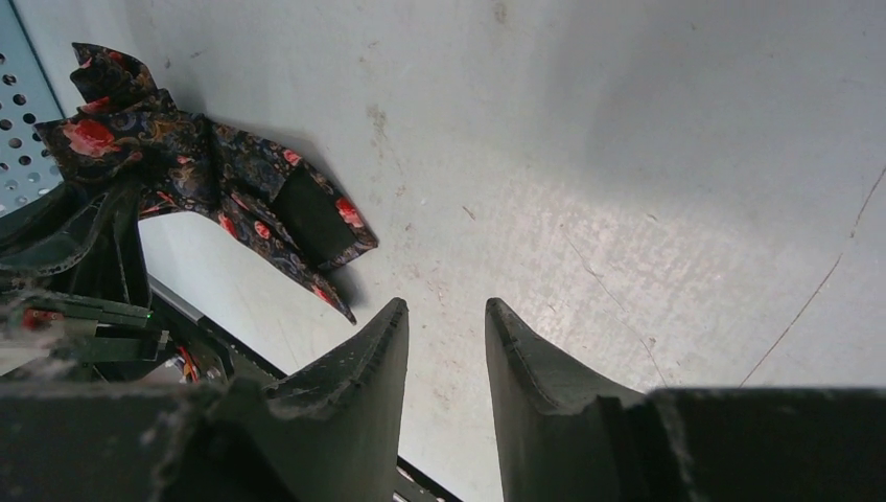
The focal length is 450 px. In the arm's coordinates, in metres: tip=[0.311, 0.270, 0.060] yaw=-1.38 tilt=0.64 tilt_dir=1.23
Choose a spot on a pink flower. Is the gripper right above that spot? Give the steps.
Pink flower: at (90, 138)
Spot straight below the gripper: (514, 236)
Gap right in the image: about -0.202 m
Gap up in the image: about 0.026 m
Image right, in the arm's axes = (cos(yaw), sin(yaw)) = (cos(-1.38), sin(-1.38)) = (0.190, -0.982)
Image up, in the arm's axes = (-sin(yaw), cos(yaw)) = (0.982, 0.190)
Move = gap right * image right + gap up * image up = -0.202 * (0.190, -0.982) + 0.026 * (0.982, 0.190) = (-0.013, 0.203) m
Target = tip + move = (0.311, 0.270) + (-0.013, 0.203) = (0.298, 0.473) m
Distance to move = sqrt((-0.013)^2 + 0.203^2) = 0.203 m
Lined up (within 0.02 m)? 0.203 >= 0.02, so no
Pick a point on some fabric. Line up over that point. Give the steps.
Fabric: at (213, 172)
Spot straight below the gripper: (514, 236)
Gap right in the image: about -0.191 m
Gap up in the image: about -0.008 m (measured in the arm's xy plane; from this camera angle, the point appears above the landing spot)
Image right, in the arm's axes = (cos(yaw), sin(yaw)) = (cos(-1.38), sin(-1.38)) = (0.190, -0.982)
Image up, in the arm's axes = (-sin(yaw), cos(yaw)) = (0.982, 0.190)
Move = gap right * image right + gap up * image up = -0.191 * (0.190, -0.982) + (-0.008) * (0.982, 0.190) = (-0.044, 0.186) m
Target = tip + move = (0.311, 0.270) + (-0.044, 0.186) = (0.267, 0.456) m
Distance to move = sqrt((-0.044)^2 + 0.186^2) = 0.191 m
Lined up to begin with (within 0.02 m)? 0.191 >= 0.02, so no
